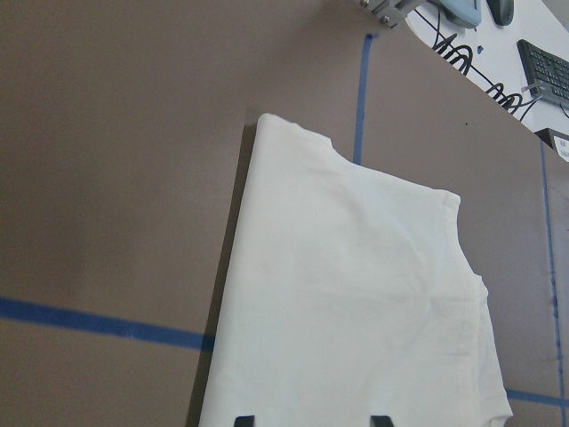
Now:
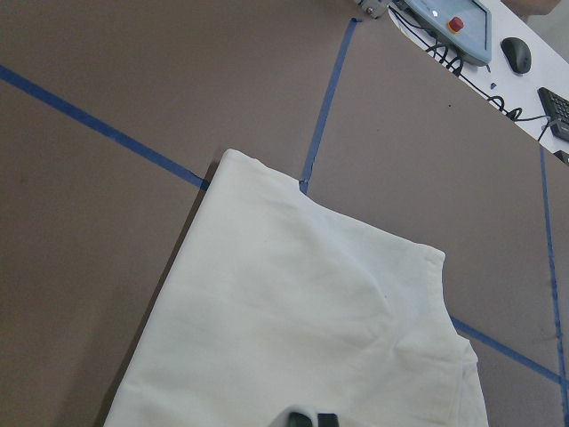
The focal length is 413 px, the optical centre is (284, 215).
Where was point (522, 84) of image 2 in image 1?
[503, 38]
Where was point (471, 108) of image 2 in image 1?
[485, 119]
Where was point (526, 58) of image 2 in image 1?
[509, 8]
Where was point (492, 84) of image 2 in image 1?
[479, 48]
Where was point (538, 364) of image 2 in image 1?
[554, 403]
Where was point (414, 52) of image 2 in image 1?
[430, 59]
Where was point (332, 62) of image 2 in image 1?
[356, 109]
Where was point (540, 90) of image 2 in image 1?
[519, 42]
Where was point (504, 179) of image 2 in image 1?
[517, 200]
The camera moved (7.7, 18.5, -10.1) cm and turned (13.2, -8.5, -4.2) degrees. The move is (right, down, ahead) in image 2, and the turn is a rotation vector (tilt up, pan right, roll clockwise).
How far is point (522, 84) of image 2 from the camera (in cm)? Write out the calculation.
In image 1: (503, 38)
Lens distortion: small
With the camera's turn undone = (503, 38) rotated by (-13.2, 8.5, 4.2) degrees = (580, 150)
Disparity in y = 150 - 84 = 66 px
Pixels from centre = 150 - 215 = -65 px
Depth = (focal length * move down - pixels from centre * move ahead) / disparity = (413 * 18.5 - (-65) * (-10.1)) / 66 = (7640.5 - 656.5) / 66 = 6984 / 66 = 105.8 cm
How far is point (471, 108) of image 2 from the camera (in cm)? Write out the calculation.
In image 1: (485, 119)
Lens distortion: small
With the camera's turn undone = (485, 119) rotated by (-13.2, 8.5, 4.2) degrees = (565, 230)
Disparity in y = 230 - 108 = 122 px
Pixels from centre = 230 - 215 = 15 px
Depth = (focal length * move down - pixels from centre * move ahead) / disparity = (413 * 18.5 - 15 * (-10.1)) / 122 = (7640.5 - (-151.5)) / 122 = 7792 / 122 = 63.9 cm
